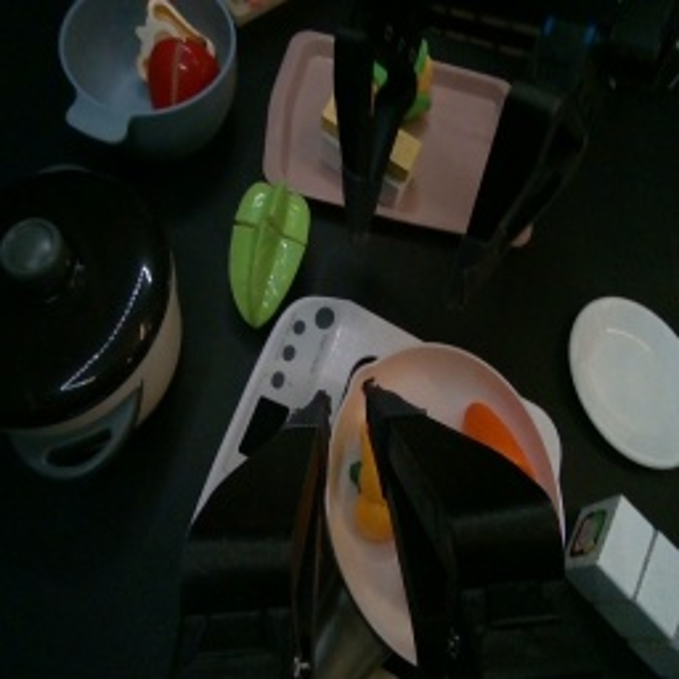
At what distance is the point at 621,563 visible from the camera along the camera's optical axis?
225 mm

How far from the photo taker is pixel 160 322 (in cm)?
21.1

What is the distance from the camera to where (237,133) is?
343mm

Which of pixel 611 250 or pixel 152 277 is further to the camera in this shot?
pixel 611 250

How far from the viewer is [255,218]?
0.276 m

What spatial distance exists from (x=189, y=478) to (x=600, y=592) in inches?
9.55

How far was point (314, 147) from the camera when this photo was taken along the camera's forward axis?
0.345 meters

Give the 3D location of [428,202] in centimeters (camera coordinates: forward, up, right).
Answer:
(33.5, 8.4, 7.0)

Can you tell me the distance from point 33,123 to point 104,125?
11.1 cm

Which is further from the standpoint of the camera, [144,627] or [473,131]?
[473,131]

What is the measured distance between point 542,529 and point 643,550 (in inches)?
8.47

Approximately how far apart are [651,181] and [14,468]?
1.700 ft

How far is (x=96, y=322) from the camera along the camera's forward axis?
0.195 m

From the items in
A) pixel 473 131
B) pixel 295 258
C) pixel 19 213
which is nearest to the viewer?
pixel 19 213

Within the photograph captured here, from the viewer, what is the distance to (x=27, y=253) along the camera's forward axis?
0.186 m

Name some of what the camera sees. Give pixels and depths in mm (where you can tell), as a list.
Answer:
- white scale (287, 375): 257 mm
- bowl (505, 428)
- lidded black pan (78, 327): 192 mm

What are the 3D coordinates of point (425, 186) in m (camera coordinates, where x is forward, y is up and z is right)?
(0.341, 0.096, 0.070)

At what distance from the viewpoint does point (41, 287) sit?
0.188 meters
